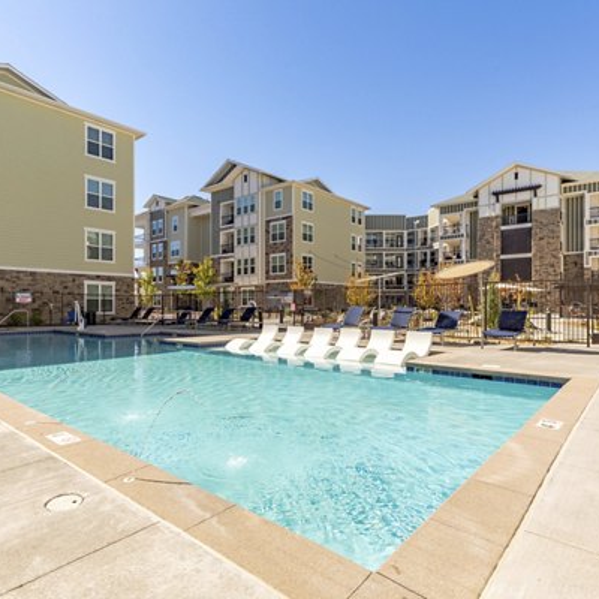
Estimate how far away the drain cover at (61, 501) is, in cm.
268.8
